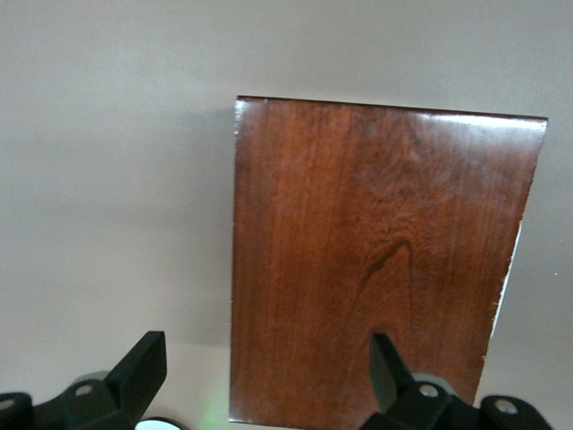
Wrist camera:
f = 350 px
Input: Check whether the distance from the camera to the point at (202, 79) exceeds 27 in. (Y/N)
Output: N
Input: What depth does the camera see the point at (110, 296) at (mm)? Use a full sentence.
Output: The estimated depth of the point at (110, 296) from the camera is 595 mm.
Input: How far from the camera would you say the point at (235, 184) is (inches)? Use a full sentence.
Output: The point at (235, 184) is at a depth of 12.3 in.
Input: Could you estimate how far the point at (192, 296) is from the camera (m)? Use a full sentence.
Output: Seen from the camera, the point at (192, 296) lies at a depth of 0.585 m.
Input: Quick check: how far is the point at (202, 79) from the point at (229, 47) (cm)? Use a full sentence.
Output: A straight line from the point at (202, 79) to the point at (229, 47) would be 5.8 cm long.
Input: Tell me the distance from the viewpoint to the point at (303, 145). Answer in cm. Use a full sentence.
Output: Looking through the camera, the point at (303, 145) is about 29.8 cm away.
